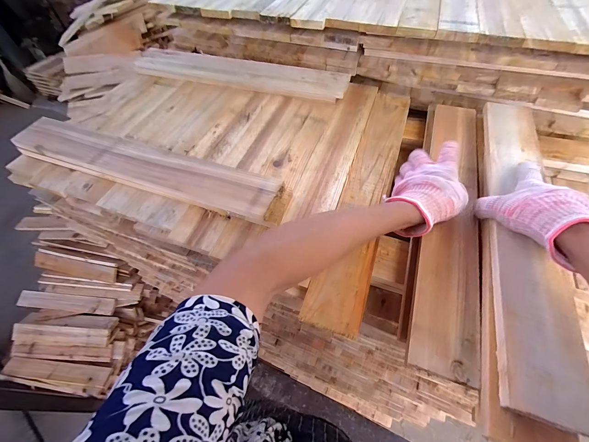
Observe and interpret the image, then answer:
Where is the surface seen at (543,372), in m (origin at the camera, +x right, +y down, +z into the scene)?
(0.238, 0.145, 0.252)

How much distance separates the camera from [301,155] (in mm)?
475

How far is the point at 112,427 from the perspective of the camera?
0.484 feet

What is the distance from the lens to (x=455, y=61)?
1.694 ft

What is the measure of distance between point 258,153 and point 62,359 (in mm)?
1367

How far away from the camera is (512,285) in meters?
0.298

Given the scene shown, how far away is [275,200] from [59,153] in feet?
1.213

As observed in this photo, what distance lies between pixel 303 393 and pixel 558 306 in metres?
1.192

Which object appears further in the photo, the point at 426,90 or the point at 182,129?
the point at 426,90

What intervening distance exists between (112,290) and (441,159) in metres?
1.330

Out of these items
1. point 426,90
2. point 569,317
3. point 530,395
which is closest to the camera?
point 530,395

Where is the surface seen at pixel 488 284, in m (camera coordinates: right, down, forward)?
(0.234, 0.076, 0.318)

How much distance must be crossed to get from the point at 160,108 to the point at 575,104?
81.4 centimetres

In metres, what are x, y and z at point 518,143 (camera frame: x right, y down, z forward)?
(0.359, -0.124, 0.425)

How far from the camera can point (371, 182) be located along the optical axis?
434mm

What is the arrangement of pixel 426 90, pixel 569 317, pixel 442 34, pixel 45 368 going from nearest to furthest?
pixel 569 317, pixel 442 34, pixel 426 90, pixel 45 368

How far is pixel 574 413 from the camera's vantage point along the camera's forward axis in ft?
0.757

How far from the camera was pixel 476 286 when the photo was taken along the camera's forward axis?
32.9 cm

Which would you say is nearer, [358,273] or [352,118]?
[358,273]

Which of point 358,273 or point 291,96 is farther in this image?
point 291,96

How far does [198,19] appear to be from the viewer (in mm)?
611

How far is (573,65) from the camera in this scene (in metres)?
0.460

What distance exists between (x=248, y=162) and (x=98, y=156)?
9.48 inches
